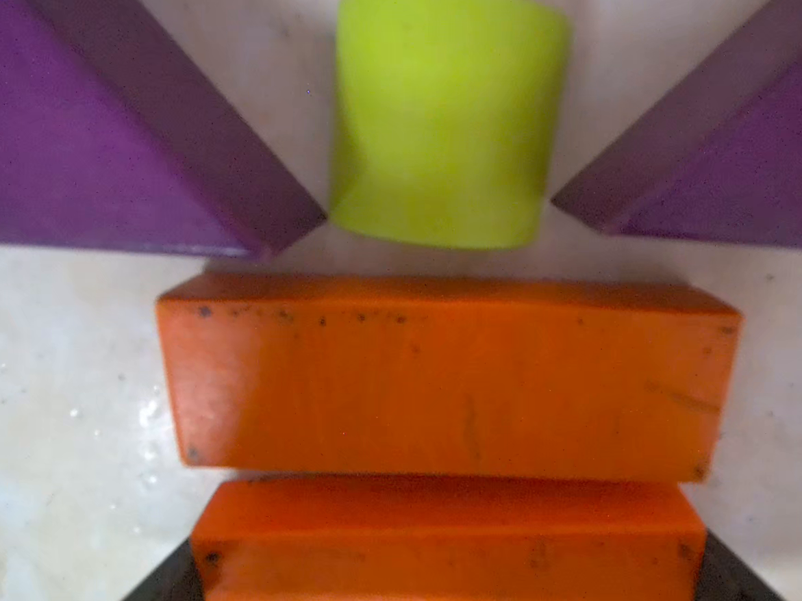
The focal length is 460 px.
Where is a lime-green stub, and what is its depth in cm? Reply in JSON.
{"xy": [442, 118], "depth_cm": 6.2}
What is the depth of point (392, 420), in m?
0.07
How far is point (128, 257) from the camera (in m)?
0.09
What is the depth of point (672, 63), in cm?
7.5
